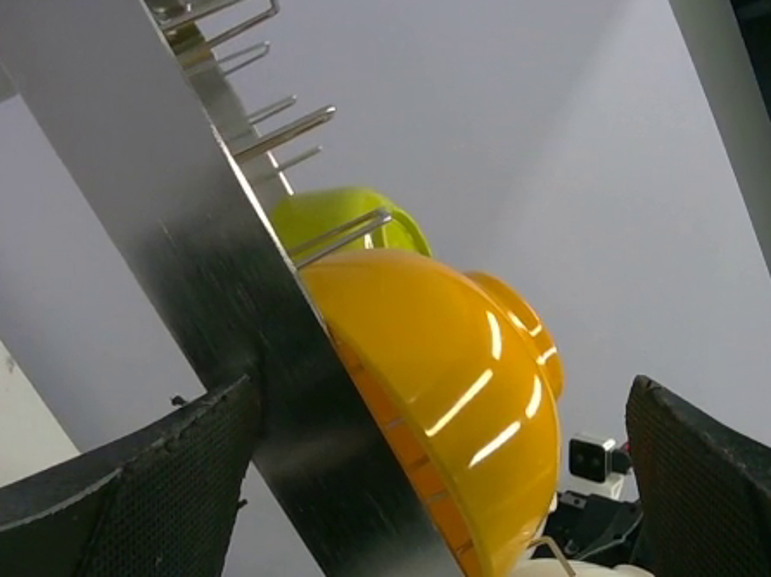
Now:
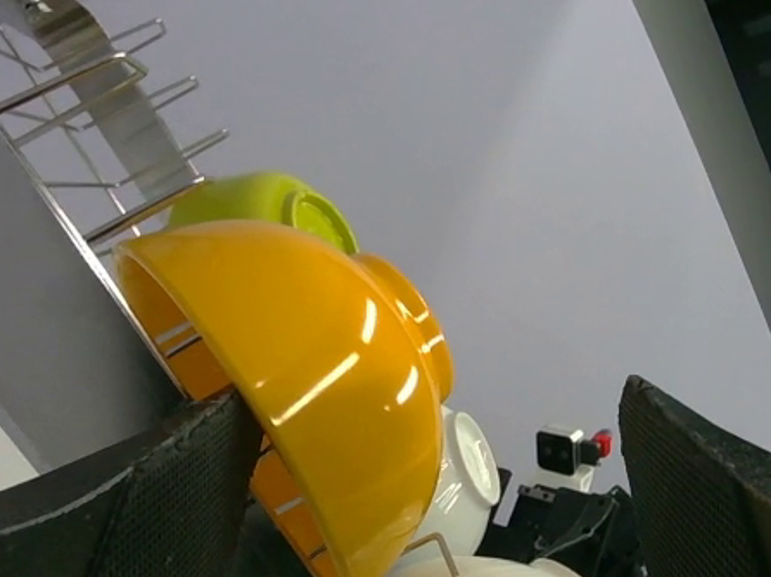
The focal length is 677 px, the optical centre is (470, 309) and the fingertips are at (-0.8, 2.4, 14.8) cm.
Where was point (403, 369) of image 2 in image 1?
[529, 382]
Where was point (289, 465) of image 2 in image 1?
[443, 473]
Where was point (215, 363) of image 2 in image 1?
[372, 381]
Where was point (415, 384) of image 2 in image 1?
[540, 396]
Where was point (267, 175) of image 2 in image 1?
[353, 191]
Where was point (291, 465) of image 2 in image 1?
[445, 473]
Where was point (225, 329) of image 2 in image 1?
[381, 349]
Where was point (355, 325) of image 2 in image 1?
[485, 342]
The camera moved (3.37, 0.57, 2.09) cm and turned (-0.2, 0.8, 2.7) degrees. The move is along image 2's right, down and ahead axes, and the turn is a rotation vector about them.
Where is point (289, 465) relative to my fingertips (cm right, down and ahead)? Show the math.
Same point in image 1: (443, 473)
Lens distortion: small
Without the rotation = (443, 473) rotated by (0.2, -0.8, -2.7) degrees = (441, 472)
Disparity in x = 441 - 289 = 152 px
Pixels from centre = 441 - 470 = -29 px
Depth = (focal length * move right - pixels from centre * move ahead) / disparity = (677 * 3.37 - (-29) * 2.09) / 152 = (2281.49 - (-60.61)) / 152 = 2342.1 / 152 = 15.4 cm
Right of the camera = (x - centre x) * depth / focal length = (289 - 470) * 15.4 / 677 = -4.1 cm
Down from the camera = (y - centre y) * depth / focal length = (465 - 309) * 15.4 / 677 = 3.5 cm
Offset = (right, down, depth) - fingertips = (-4.1, 3.5, 15.4) - (-0.8, 2.4, 14.8) = (-3.3, 1.1, 0.6) cm
Between the fingers? maybe
